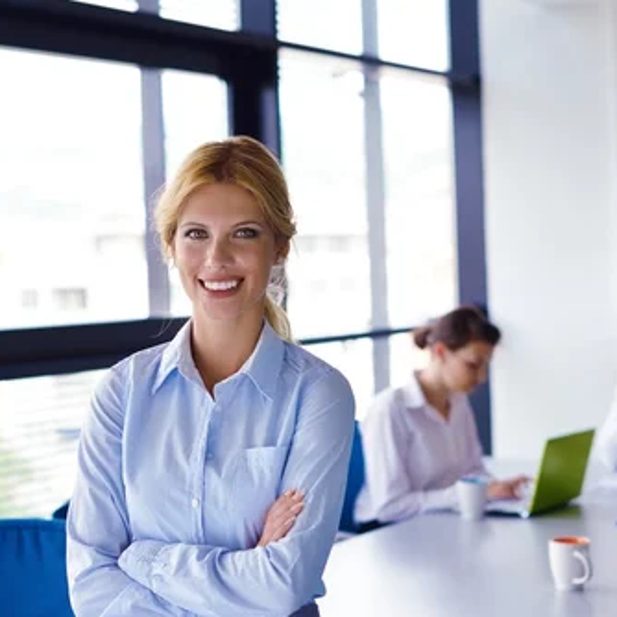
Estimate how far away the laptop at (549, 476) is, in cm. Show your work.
Edge pixels: (593, 429), (513, 516)
Real span ≈ 35.9 cm
Span in the image = sqrt((593 - 513)^2 + (516 - 429)^2) = 118 px
Focal length ≈ 1300 px
Depth = focal length * real span / span in the image = 1300 * 35.9 / 118 = 395.5 cm
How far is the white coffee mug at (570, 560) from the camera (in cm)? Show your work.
Edge pixels: (569, 535), (569, 590)
Real span ≈ 12.7 cm
Span in the image = 590 - 535 = 55 px
Depth = focal length * real span / span in the image = 1300 * 12.7 / 55 = 300.2 cm
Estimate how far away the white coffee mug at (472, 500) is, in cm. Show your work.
Edge pixels: (470, 475), (470, 520)
Real span ≈ 13.5 cm
Span in the image = 520 - 475 = 45 px
Depth = focal length * real span / span in the image = 1300 * 13.5 / 45 = 390.0 cm
